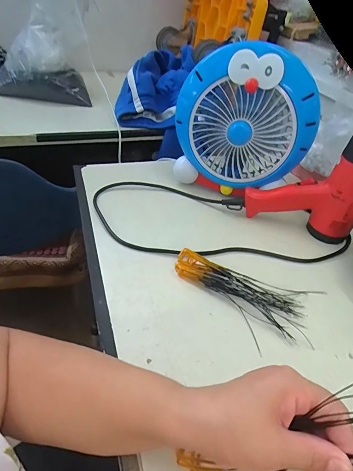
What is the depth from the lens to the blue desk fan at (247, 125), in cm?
57.0
